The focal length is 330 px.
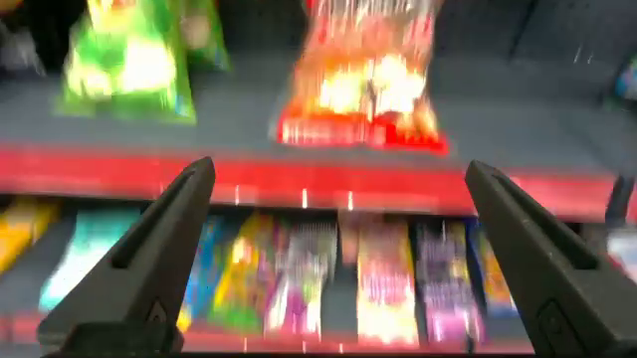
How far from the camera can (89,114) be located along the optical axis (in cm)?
37.9

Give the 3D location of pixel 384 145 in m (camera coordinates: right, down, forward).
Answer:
(0.068, -0.041, 0.334)

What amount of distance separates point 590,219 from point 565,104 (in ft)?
0.58

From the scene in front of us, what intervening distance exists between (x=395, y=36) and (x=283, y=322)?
0.50 meters

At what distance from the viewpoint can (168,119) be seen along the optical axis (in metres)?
0.37

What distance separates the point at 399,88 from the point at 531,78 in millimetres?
295

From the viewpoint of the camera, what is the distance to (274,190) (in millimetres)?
322

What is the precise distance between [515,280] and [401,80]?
259 millimetres

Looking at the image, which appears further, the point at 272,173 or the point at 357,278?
the point at 357,278

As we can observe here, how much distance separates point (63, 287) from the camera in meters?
0.64

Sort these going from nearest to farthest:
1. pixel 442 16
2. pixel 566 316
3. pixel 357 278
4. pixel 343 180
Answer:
pixel 566 316, pixel 343 180, pixel 442 16, pixel 357 278

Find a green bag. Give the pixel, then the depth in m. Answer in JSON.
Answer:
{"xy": [130, 60], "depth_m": 0.356}

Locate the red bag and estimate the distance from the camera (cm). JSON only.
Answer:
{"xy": [363, 85], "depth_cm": 32.5}

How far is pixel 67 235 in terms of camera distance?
0.76 meters

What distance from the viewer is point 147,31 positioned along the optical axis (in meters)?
0.35

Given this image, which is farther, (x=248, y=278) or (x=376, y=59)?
(x=248, y=278)

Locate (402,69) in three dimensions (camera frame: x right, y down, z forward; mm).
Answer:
(83, -115, 322)

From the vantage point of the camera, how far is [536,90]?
1.488 ft

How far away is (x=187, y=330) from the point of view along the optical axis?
1.959 ft
